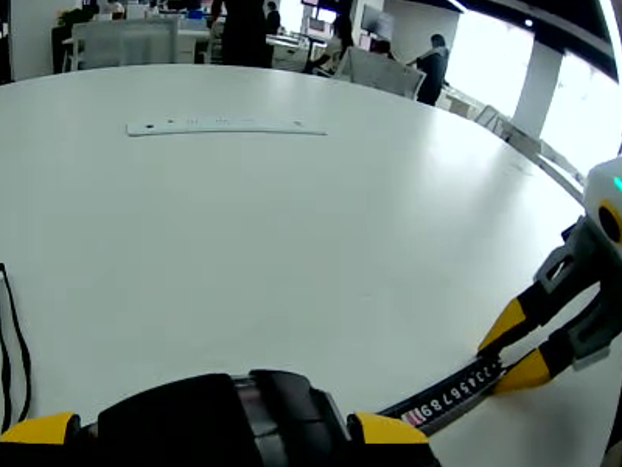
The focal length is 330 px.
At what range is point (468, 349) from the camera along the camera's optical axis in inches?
8.70

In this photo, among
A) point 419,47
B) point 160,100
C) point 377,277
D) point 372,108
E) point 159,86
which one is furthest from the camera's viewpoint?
point 419,47

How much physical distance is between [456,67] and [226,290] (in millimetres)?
6516

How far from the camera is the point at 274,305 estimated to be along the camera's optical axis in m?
0.201

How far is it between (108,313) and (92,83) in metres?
0.665

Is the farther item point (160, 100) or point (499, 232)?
point (160, 100)

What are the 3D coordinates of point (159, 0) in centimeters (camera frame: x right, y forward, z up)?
(-228.5, 430.0, 425.1)

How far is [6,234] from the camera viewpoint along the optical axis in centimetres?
17.2

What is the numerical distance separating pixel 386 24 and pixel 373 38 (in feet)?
1.280

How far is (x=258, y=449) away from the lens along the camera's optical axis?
63mm

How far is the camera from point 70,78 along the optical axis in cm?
59.8

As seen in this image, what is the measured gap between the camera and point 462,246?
0.346 m

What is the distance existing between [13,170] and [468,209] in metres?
0.589

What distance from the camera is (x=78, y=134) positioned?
13.11 inches

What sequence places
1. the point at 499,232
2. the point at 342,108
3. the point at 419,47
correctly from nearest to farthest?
the point at 499,232 < the point at 342,108 < the point at 419,47

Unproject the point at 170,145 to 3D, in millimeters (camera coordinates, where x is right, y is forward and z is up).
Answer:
(-158, 349, 107)

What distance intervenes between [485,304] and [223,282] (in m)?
0.238

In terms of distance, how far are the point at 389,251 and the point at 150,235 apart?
0.658 feet

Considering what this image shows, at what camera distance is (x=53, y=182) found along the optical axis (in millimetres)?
239

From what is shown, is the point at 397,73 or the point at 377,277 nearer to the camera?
the point at 377,277

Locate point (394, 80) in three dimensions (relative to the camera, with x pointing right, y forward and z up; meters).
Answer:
(0.471, 1.554, 0.792)

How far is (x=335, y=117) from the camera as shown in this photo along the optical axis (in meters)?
0.630

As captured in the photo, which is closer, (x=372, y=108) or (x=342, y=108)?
(x=342, y=108)
